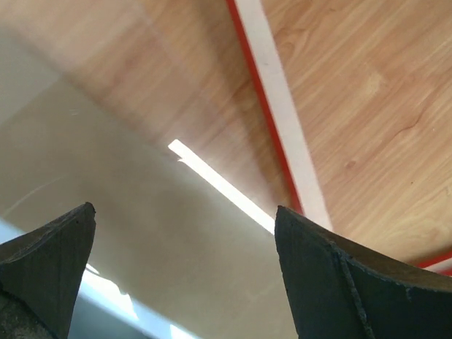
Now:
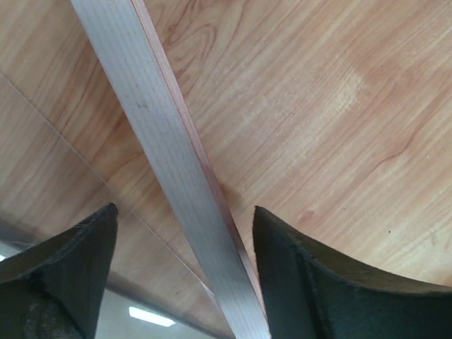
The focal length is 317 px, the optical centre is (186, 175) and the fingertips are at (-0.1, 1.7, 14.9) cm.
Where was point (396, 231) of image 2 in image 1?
[417, 182]
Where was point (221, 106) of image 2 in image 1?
[296, 87]
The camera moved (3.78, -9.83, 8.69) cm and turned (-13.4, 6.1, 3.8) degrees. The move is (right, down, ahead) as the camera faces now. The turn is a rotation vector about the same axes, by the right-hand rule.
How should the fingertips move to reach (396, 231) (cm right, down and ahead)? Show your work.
Match in image 1: (417, 182)
Lens distortion: small
With the camera's turn undone = (417, 182) rotated by (13.4, -6.1, -3.8) degrees = (372, 95)
Parallax in y = 95 - 231 = -136 px
Pixels from centre = 95 - 175 = -80 px
Depth = (focal length * move down - pixels from centre * move ahead) / parallax = (317 * (-9.83) - (-80) * 8.69) / (-136) = (-3116.11 - (-695.2)) / (-136) = -2420.91 / (-136) = 17.8 cm
Right of the camera = (x - centre x) * depth / focal length = (396 - 186) * 17.8 / 317 = 11.8 cm
Down from the camera = (y - centre y) * depth / focal length = (231 - 175) * 17.8 / 317 = 3.1 cm
Offset = (right, down, depth) - fingertips = (11.8, 3.1, 17.8) - (-0.1, 1.7, 14.9) = (11.9, 1.4, 2.9) cm
Between the fingers? no
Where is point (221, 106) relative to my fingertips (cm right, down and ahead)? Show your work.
Match in image 1: (296, 87)
Lens distortion: small
With the camera's turn undone = (296, 87) rotated by (13.4, -6.1, -3.8) degrees = (259, -3)
Parallax in y = -3 - 106 = -109 px
Pixels from centre = -3 - 175 = -178 px
Depth = (focal length * move down - pixels from centre * move ahead) / parallax = (317 * (-9.83) - (-178) * 8.69) / (-109) = (-3116.11 - (-1546.82)) / (-109) = -1569.29 / (-109) = 14.4 cm
Right of the camera = (x - centre x) * depth / focal length = (221 - 186) * 14.4 / 317 = 1.6 cm
Down from the camera = (y - centre y) * depth / focal length = (106 - 175) * 14.4 / 317 = -3.1 cm
Offset = (right, down, depth) - fingertips = (1.6, -3.1, 14.4) - (-0.1, 1.7, 14.9) = (1.7, -4.8, -0.5) cm
Between the fingers? no
